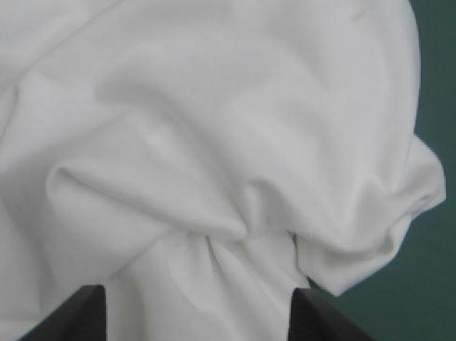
how far left-right is the T-shirt @ [175, 166] relative to the hand
[millimetres] Answer in a sentence. -> Relative to the jaws, the side-to-side position of the T-shirt @ [175, 166] is 10mm to the left.
How much farther forward along the gripper's axis is the T-shirt @ [175, 166] than the fingertips in millimetres? Answer in a sentence. -> The approach-axis offset between the TCP and the T-shirt @ [175, 166] is 108mm.
How big a vertical shift, in the gripper's own frame, aims the gripper at the T-shirt @ [175, 166] in millimetres? Answer in a sentence. -> The up/down move of the end effector in its own frame that lines it up with the T-shirt @ [175, 166] is 11mm up.
